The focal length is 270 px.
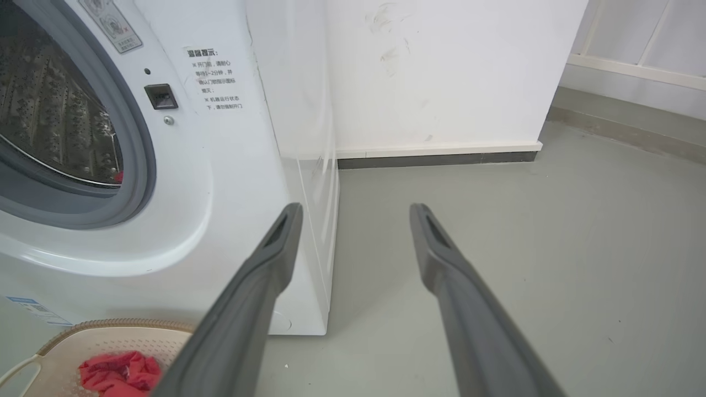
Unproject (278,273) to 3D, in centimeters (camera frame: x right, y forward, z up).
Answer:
(-2.3, 8.6, -2.5)

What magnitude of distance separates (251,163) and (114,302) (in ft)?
1.380

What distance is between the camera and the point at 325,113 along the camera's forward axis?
601 mm

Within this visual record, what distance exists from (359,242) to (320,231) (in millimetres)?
260

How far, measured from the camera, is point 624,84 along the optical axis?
111.6cm

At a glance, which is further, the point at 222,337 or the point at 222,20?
the point at 222,20

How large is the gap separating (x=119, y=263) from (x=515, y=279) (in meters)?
0.745

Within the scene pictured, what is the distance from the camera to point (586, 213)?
2.380 feet

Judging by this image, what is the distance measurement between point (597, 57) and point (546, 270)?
1080 millimetres

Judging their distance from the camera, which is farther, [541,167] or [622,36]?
[622,36]

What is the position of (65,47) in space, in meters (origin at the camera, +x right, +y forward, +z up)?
(-0.237, 0.211, 0.123)

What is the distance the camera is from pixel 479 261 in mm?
641

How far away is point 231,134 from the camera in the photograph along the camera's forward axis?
0.241m

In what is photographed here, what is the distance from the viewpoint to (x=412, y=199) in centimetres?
83.0

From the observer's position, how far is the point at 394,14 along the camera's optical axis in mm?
675

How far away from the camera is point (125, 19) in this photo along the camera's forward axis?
0.200 m

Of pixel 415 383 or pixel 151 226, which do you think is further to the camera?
pixel 415 383
